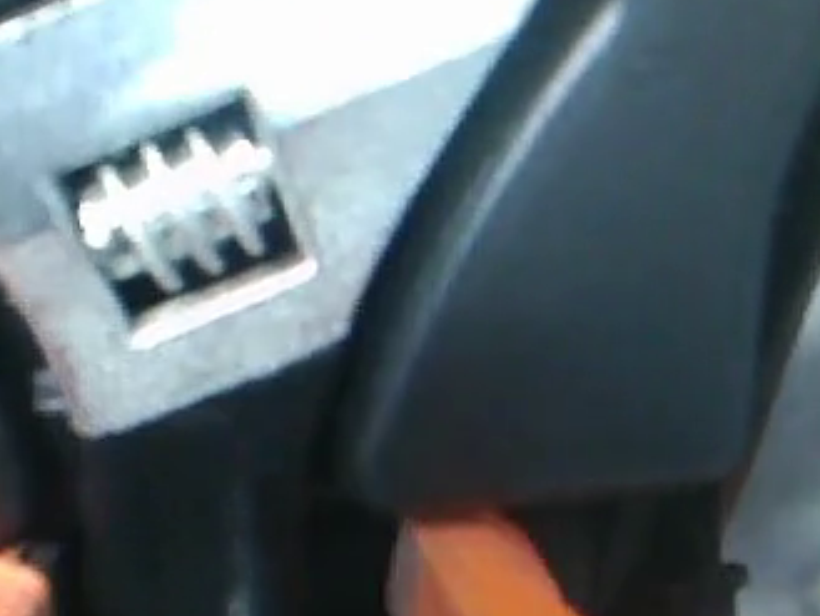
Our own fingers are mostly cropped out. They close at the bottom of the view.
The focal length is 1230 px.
which direction should the robot hand go, and how much, to face the wrench @ (x=200, y=168) straight on
Report lengths in millimeters.
Just 3 mm left and 49 mm up.
